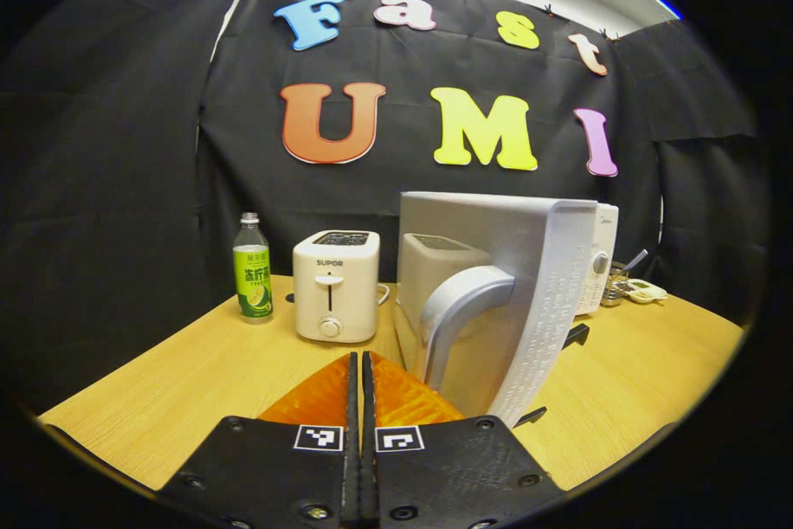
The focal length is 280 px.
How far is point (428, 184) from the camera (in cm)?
77.3
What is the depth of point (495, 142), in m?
0.756
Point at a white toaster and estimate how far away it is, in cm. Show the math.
Pixel: (338, 252)
Opposite edges: (294, 286), (377, 286)
Size in the image = 377 - 294 = 83 px
True size ~ 11.8 cm
Distance from the camera = focal length * true size / size in the image = 280 * 11.8 / 83 = 39.8 cm
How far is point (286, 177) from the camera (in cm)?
76.4
